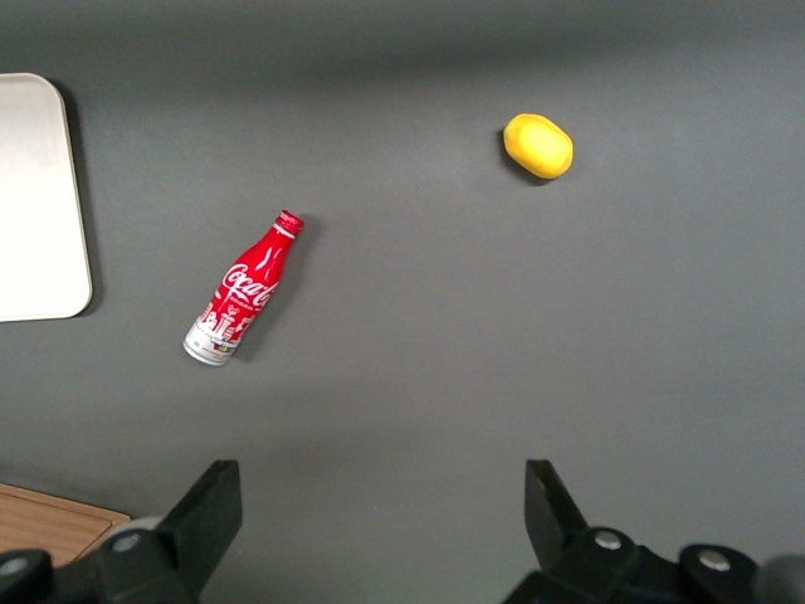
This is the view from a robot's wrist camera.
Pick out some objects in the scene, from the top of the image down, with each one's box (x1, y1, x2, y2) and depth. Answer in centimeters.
- white tray: [0, 73, 92, 321], 55.2 cm
- yellow lemon: [503, 113, 574, 179], 50.3 cm
- red coca-cola bottle: [184, 210, 303, 366], 51.8 cm
- brown wooden board: [0, 484, 131, 566], 55.4 cm

